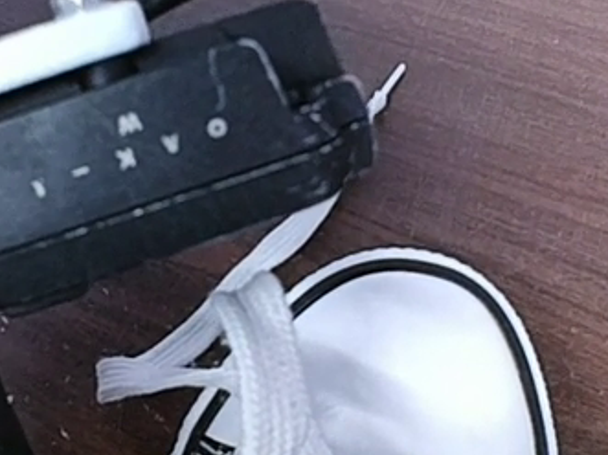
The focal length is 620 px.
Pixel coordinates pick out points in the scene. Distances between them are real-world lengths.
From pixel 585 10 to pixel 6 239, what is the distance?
0.769ft

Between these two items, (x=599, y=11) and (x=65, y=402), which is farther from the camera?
(x=599, y=11)

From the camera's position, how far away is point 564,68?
209mm

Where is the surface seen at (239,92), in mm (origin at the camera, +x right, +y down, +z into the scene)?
(-7, -14, 65)

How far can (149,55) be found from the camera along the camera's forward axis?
0.208 ft

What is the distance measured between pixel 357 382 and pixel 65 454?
3.63 inches

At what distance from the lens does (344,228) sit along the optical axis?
188mm

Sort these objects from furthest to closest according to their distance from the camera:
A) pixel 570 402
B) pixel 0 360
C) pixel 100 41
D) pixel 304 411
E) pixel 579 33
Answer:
1. pixel 579 33
2. pixel 0 360
3. pixel 570 402
4. pixel 304 411
5. pixel 100 41

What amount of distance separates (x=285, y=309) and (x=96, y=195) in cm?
4.5

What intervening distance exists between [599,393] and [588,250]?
0.044 m

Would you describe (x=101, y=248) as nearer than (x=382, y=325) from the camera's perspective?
Yes

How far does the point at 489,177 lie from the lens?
0.191 m

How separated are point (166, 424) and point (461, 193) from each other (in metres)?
0.111

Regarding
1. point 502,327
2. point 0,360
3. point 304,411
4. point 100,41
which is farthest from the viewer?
point 0,360

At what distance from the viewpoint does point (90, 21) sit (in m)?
0.059

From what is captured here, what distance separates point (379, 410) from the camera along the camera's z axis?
119mm

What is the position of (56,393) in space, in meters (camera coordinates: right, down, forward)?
(-0.072, 0.050, 0.169)

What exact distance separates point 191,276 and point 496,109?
115 millimetres

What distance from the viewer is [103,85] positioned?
6.2 cm

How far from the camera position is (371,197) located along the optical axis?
0.193 metres

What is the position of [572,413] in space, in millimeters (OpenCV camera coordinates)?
(73, 51, 154)

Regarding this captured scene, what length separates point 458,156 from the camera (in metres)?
0.196

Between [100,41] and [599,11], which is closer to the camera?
[100,41]
